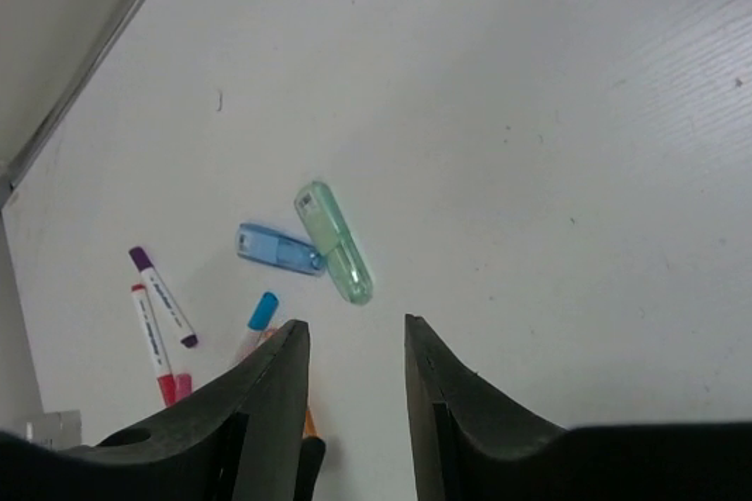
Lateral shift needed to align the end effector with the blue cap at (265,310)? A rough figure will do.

8 centimeters to the left

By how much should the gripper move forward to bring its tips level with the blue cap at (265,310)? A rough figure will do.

15 centimeters

